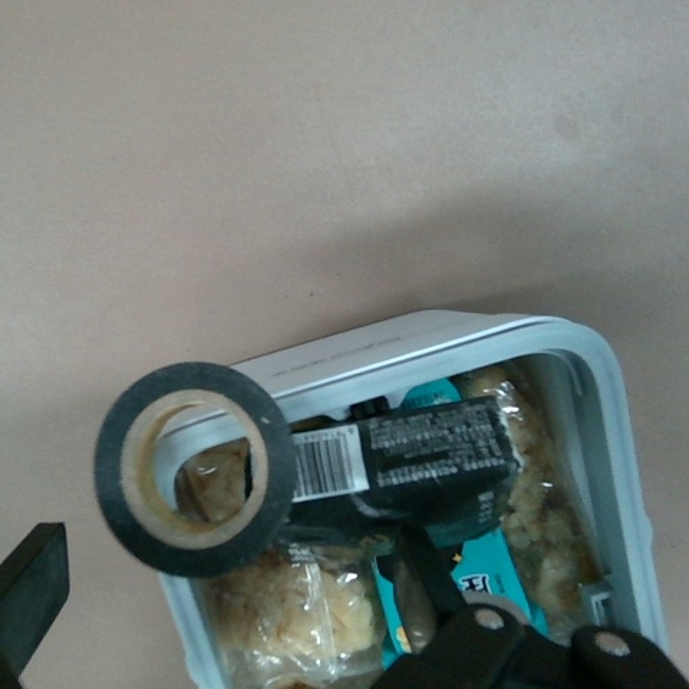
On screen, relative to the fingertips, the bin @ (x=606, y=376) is higher.
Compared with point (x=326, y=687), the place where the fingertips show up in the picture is higher.
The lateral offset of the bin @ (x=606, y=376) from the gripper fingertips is 11 centimeters to the right.
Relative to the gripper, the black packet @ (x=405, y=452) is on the right.
